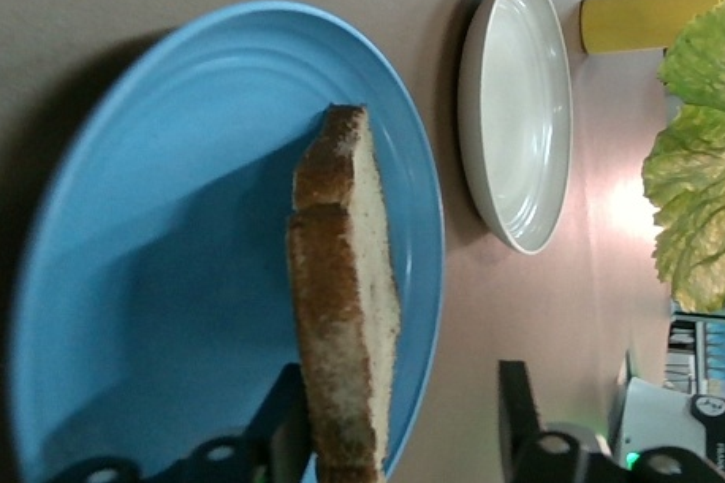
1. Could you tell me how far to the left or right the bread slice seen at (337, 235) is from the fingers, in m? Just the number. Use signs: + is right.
-0.013
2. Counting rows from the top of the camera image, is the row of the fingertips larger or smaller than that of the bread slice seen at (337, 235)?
larger
